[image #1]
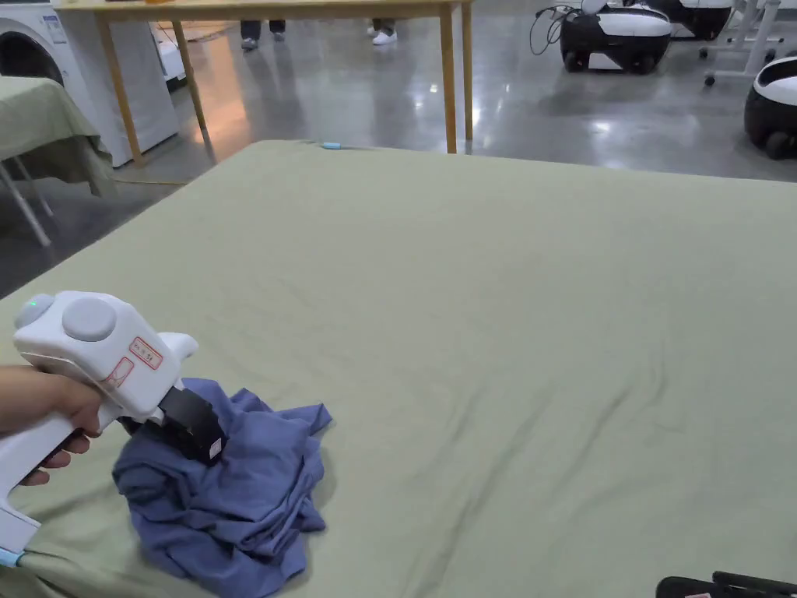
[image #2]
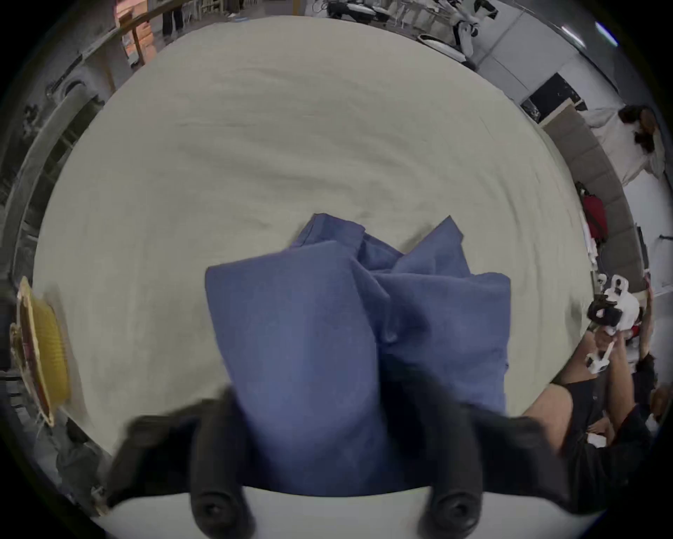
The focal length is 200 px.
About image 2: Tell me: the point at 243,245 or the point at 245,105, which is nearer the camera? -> the point at 243,245
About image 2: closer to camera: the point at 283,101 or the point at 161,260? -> the point at 161,260
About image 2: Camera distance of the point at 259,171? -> about 14.8 cm
